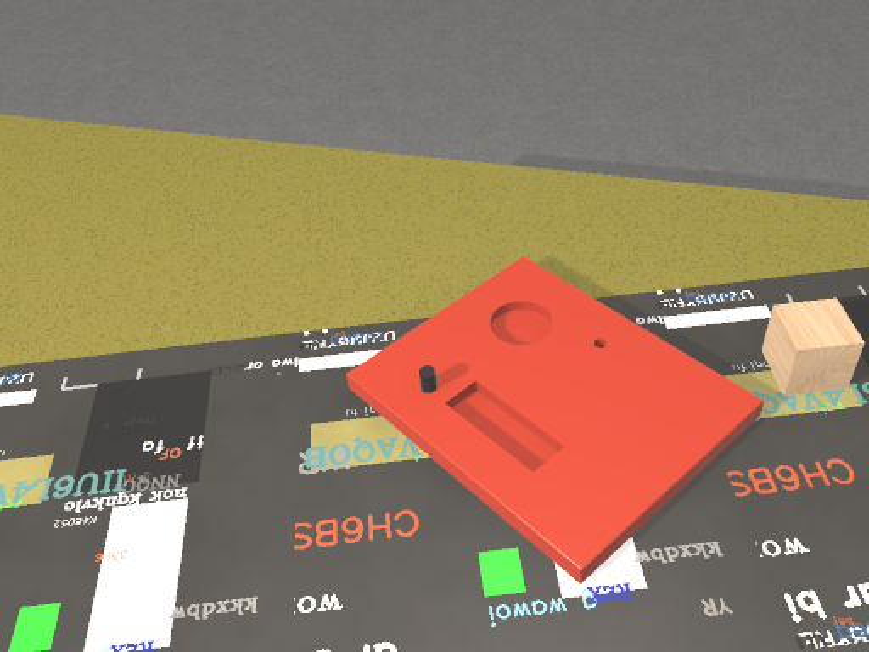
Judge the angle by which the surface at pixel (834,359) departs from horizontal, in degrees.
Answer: 90°
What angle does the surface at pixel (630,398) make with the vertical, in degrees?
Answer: 90°
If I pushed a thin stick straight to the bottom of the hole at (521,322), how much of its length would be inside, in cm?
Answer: 0.6 cm
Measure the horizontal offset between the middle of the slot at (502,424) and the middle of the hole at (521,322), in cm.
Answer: 7.1 cm
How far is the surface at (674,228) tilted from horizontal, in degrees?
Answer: 0°
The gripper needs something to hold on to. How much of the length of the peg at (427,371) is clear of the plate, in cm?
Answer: 1.2 cm
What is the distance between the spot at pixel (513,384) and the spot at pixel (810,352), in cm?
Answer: 14.2 cm
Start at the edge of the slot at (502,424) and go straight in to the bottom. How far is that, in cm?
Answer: 0.7 cm
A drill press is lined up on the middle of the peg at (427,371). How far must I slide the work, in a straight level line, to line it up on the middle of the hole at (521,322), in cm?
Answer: 6.6 cm
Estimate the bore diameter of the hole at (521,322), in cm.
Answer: 3.4 cm
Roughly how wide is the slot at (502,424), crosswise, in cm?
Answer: 2.1 cm
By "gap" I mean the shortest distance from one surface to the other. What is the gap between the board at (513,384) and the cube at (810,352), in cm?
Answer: 1.9 cm
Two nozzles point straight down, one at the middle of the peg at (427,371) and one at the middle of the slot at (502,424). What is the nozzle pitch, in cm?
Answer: 4.4 cm
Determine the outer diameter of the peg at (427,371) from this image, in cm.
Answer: 0.8 cm
